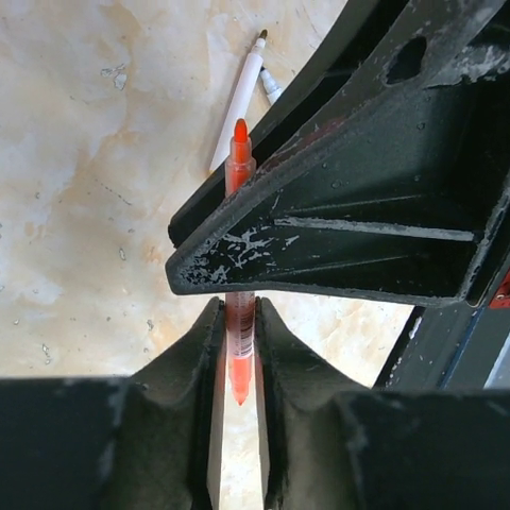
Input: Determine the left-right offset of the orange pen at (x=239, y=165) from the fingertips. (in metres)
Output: Roughly 0.001 meters left.
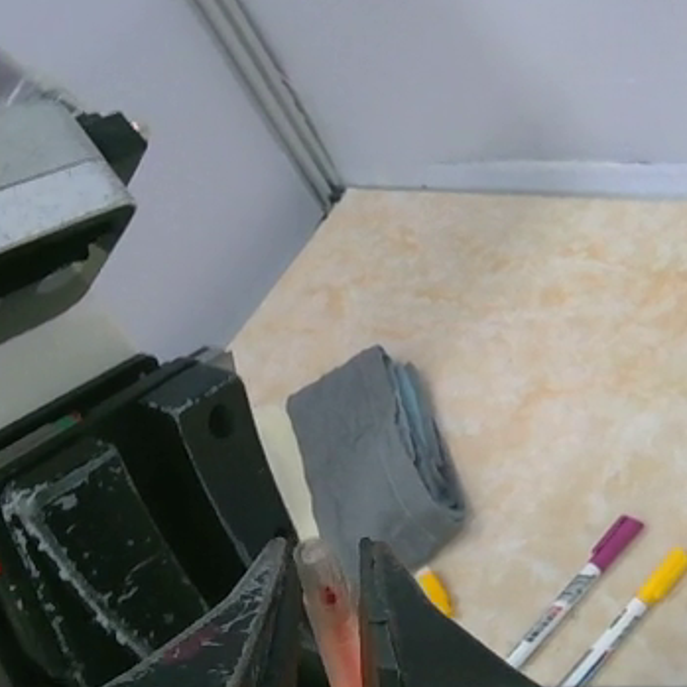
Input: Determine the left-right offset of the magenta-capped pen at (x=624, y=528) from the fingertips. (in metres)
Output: Roughly 0.176 meters right.
